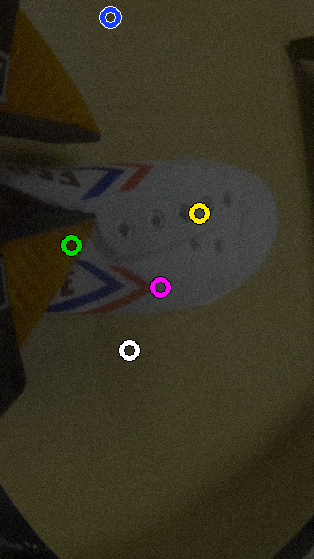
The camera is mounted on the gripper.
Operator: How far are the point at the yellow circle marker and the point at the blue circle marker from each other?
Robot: 15cm
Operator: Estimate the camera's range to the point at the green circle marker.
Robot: 13cm
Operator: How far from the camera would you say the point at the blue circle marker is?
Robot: 17cm
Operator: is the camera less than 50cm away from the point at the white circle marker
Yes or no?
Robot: yes
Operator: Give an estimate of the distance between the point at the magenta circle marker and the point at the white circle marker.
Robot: 7cm
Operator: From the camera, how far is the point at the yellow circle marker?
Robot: 17cm
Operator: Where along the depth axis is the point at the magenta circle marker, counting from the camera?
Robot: 17cm
